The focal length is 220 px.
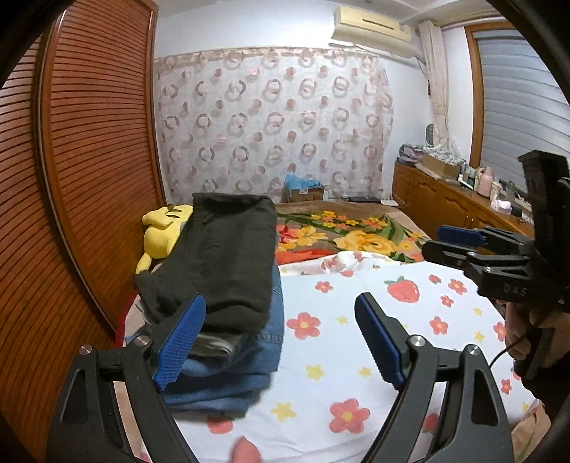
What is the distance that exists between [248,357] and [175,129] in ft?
6.700

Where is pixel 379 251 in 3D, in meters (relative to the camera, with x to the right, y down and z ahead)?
(0.461, 0.050, 0.955)

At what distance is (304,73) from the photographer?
59.08 inches

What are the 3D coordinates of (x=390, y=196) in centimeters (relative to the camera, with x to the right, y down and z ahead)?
(115.0, -46.3, 206.3)

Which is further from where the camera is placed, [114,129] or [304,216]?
[304,216]

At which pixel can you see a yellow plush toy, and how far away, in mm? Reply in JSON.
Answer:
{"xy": [160, 232], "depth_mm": 785}

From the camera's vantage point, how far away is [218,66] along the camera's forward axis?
1.403 m

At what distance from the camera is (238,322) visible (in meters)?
0.177

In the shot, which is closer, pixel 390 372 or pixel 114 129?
pixel 390 372

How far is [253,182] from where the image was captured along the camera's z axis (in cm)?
196.5

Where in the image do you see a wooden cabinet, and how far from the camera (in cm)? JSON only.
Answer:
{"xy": [445, 199], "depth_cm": 132.2}

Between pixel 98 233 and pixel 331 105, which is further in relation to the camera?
pixel 331 105

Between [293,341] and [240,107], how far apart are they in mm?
1882

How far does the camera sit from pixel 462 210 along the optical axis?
115.2 centimetres

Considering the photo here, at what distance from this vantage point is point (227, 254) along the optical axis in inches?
9.33

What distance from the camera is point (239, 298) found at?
188mm

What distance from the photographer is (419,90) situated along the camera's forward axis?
59.86 inches

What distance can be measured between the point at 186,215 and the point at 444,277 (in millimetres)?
1019

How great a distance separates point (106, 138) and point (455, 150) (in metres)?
2.397
